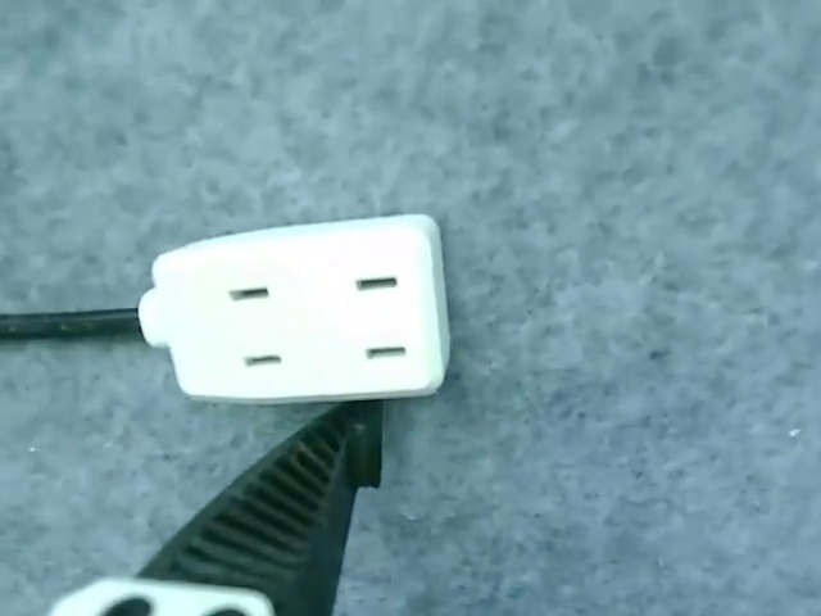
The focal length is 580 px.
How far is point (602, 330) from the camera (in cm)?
11.5
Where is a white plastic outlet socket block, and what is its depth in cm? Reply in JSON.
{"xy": [309, 313], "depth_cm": 9.6}
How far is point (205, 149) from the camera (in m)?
0.109
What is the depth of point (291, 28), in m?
0.102
